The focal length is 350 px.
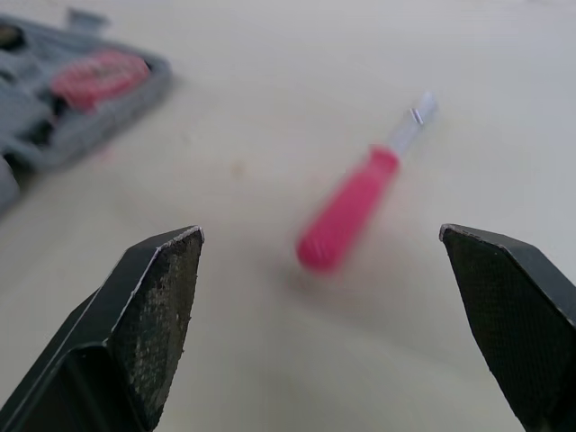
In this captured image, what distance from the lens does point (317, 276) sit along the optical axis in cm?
14.8

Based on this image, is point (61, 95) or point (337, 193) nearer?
point (337, 193)

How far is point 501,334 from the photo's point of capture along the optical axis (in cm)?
7.2

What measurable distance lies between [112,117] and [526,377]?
0.24 meters

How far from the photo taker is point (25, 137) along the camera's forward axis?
0.20m

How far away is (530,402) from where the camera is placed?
64mm

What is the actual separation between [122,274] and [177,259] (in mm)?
17

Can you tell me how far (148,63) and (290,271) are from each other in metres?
0.21

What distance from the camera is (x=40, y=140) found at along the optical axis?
0.21 m

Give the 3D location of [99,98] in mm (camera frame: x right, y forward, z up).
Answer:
(-125, 232, 78)

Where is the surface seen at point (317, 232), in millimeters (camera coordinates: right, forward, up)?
(13, 158, -8)

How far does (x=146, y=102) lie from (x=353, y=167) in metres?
0.15

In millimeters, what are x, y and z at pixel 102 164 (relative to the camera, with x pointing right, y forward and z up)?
(-108, 204, 30)

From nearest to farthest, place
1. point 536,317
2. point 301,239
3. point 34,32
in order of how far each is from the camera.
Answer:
point 536,317 < point 301,239 < point 34,32

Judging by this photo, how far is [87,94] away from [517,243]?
0.25m

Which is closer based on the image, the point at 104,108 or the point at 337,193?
the point at 337,193

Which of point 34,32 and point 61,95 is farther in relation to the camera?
point 34,32

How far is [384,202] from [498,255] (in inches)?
4.25

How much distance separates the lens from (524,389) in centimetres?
6.5

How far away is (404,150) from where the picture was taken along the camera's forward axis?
0.21 meters

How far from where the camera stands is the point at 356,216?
0.17 m

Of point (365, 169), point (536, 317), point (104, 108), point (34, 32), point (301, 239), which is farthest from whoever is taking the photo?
point (34, 32)

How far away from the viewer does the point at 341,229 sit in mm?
160
